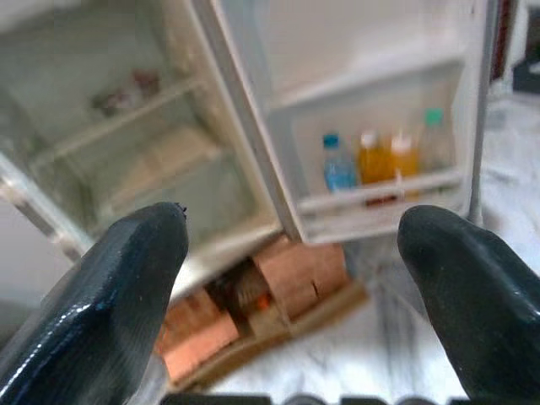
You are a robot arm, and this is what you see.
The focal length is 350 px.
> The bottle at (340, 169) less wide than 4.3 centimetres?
no
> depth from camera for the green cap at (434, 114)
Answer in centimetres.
about 60.2 centimetres
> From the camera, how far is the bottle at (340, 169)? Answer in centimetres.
about 66.5 centimetres
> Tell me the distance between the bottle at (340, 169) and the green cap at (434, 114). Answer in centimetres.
about 18.8 centimetres
